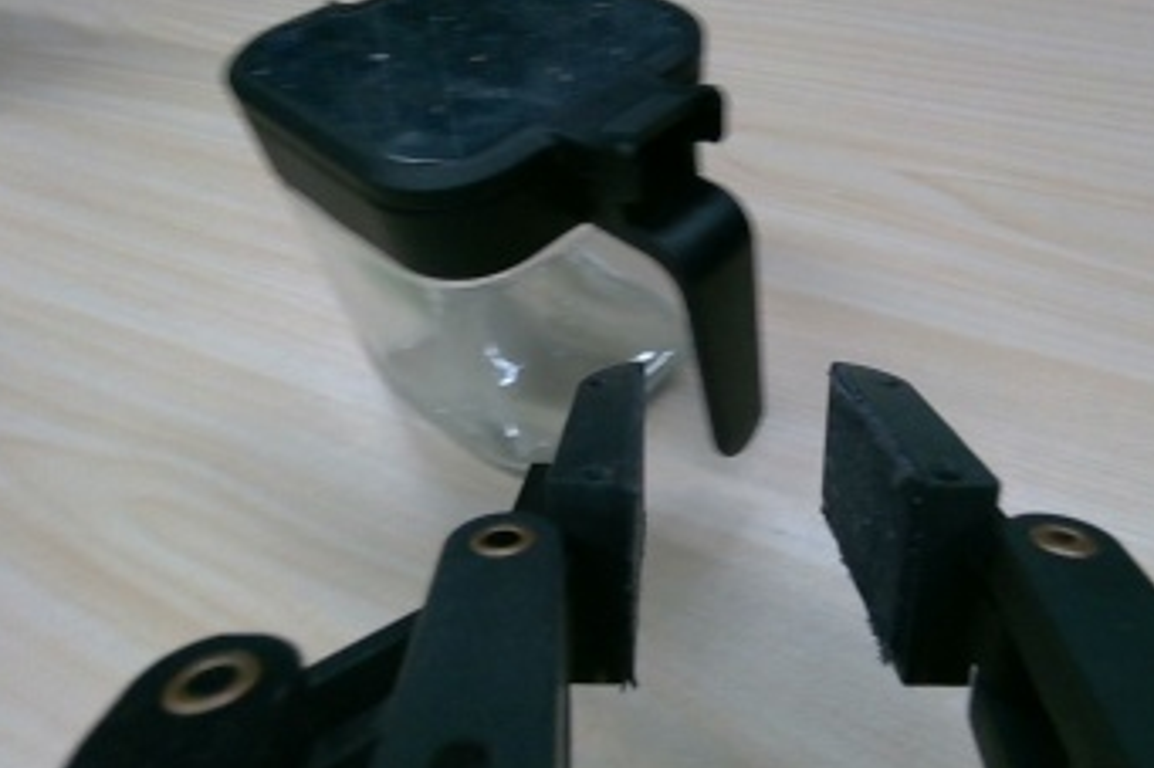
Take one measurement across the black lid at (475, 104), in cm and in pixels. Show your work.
Real span ≈ 7.2 cm
Opposite edges: (301, 192), (671, 7)
Apparent span = √((671 - 301)² + (192 - 7)²) = 414 px
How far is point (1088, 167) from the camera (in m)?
0.251
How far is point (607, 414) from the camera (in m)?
0.086
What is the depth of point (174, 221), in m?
0.248
